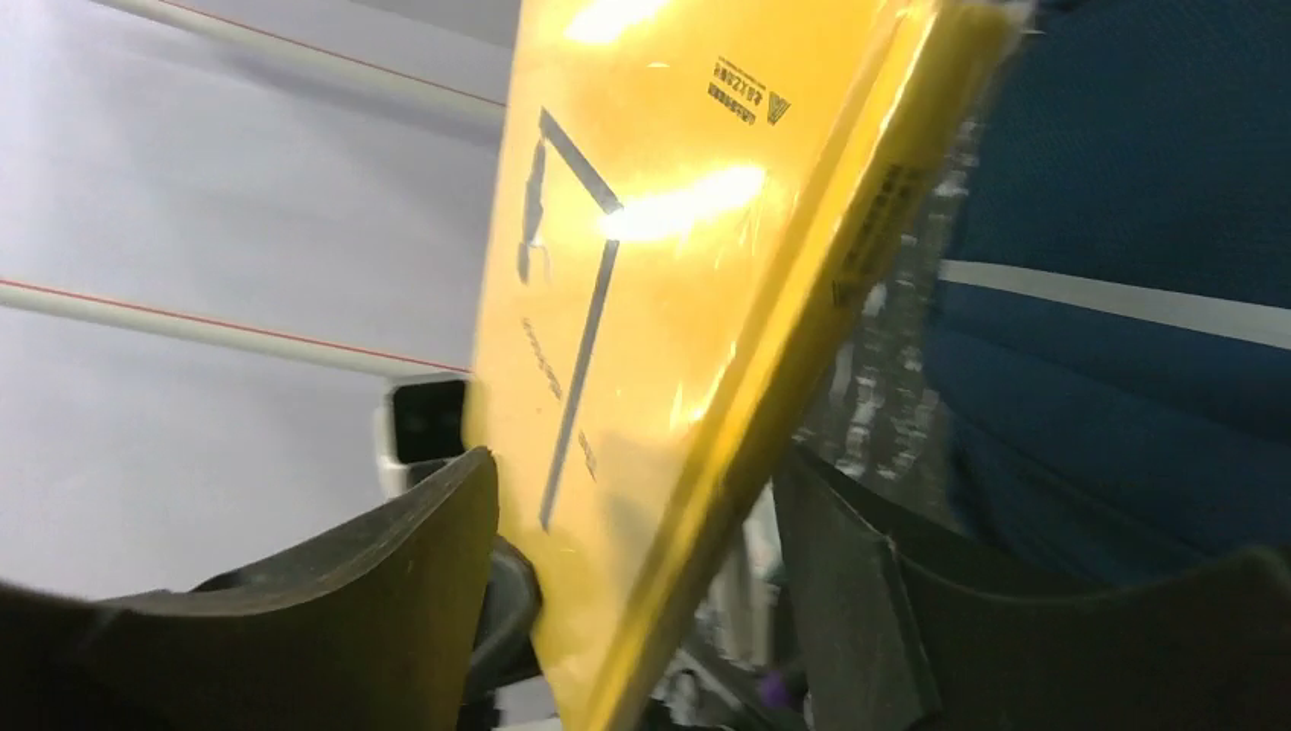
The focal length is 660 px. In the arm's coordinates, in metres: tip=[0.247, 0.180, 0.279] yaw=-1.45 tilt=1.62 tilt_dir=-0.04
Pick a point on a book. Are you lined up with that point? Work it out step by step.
Book: at (672, 229)
Going straight down, the gripper lands at: (638, 456)
Gap right in the image ≈ 0.051 m
Gap up in the image ≈ 0.010 m
Image right, in the arm's axes = (cos(yaw), sin(yaw)) = (cos(-1.45), sin(-1.45)) = (0.121, -0.993)
Image up, in the arm's axes = (-sin(yaw), cos(yaw)) = (0.993, 0.121)
Move = gap right × image right + gap up × image up = 0.051 × (0.121, -0.993) + 0.010 × (0.993, 0.121) = (0.016, -0.049) m
Goal = tip + move = (0.247, 0.180) + (0.016, -0.049) = (0.263, 0.131) m
Length of the move = √(0.016² + (-0.049)²) = 0.052 m
Lined up (within 0.02 m)? 0.052 ≥ 0.02, so no
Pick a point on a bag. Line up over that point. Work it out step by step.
Bag: at (1128, 305)
Going straight down, the gripper lands at: (638, 456)
Gap right in the image ≈ 0.048 m
Gap up in the image ≈ 0.056 m
Image right, in the arm's axes = (cos(yaw), sin(yaw)) = (cos(-1.45), sin(-1.45)) = (0.121, -0.993)
Image up, in the arm's axes = (-sin(yaw), cos(yaw)) = (0.993, 0.121)
Move = gap right × image right + gap up × image up = 0.048 × (0.121, -0.993) + 0.056 × (0.993, 0.121) = (0.061, -0.041) m
Goal = tip + move = (0.247, 0.180) + (0.061, -0.041) = (0.308, 0.139) m
Length of the move = √(0.061² + (-0.041)²) = 0.073 m
Already lined up (within 0.02 m)? 0.073 ≥ 0.02, so no
